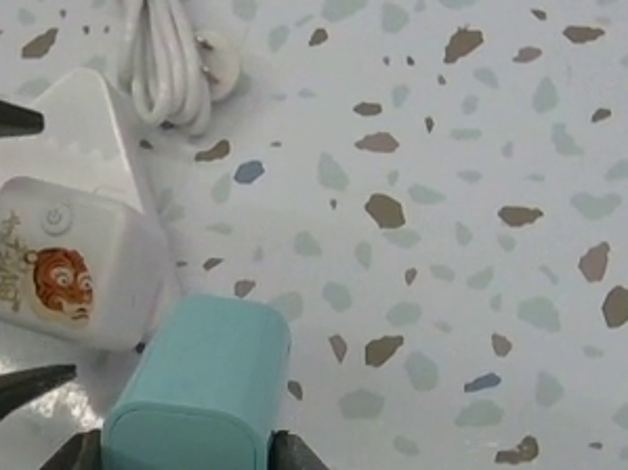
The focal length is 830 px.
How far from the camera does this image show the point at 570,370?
0.378m

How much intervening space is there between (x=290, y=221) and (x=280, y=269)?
0.086 feet

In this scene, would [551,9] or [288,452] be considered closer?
[288,452]

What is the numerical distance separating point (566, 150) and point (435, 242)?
0.259 feet

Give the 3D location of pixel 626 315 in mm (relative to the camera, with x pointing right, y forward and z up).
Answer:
(138, 389, -38)

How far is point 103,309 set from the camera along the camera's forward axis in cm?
30.0

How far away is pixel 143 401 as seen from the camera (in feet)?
0.407

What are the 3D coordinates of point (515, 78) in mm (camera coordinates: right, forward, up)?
(99, 446, 76)

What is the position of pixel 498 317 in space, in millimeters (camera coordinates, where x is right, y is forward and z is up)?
(83, 390, -39)

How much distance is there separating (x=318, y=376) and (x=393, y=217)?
0.289 ft

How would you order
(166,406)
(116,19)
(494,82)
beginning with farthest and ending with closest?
(116,19) → (494,82) → (166,406)

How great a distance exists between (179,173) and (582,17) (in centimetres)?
22.0

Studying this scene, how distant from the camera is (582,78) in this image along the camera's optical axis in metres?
0.444

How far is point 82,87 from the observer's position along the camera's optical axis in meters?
0.394

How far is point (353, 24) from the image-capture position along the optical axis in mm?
465

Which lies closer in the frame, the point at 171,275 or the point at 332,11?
the point at 171,275

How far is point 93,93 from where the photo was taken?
0.392 m

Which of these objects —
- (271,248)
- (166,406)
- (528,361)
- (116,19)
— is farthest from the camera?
(116,19)

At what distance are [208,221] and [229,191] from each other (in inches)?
0.75

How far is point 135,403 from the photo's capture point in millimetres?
124

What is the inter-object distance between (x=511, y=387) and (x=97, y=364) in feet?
0.625

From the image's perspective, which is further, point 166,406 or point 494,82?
point 494,82

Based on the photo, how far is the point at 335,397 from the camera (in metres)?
0.375
